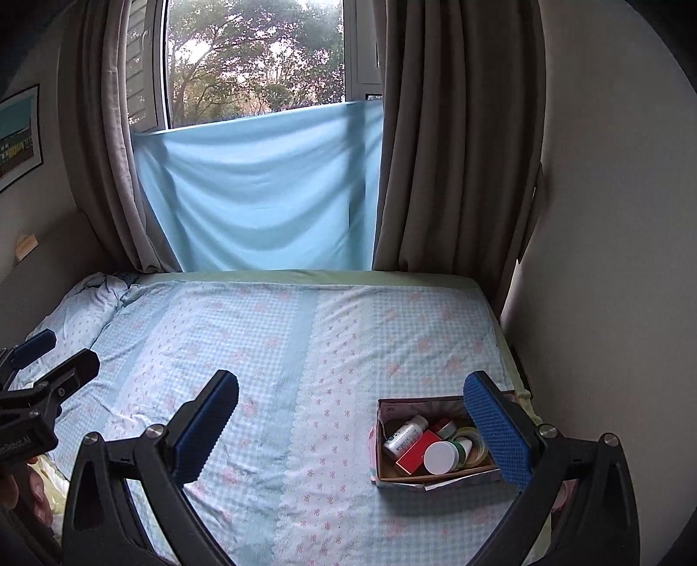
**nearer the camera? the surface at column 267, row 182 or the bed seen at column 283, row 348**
bed seen at column 283, row 348

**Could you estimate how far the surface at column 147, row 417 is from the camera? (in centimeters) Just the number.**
53.4

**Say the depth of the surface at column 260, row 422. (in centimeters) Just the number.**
57.0

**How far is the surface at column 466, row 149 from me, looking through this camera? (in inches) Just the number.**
28.4

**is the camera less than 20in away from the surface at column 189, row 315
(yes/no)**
No

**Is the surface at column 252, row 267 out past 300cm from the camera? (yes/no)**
No

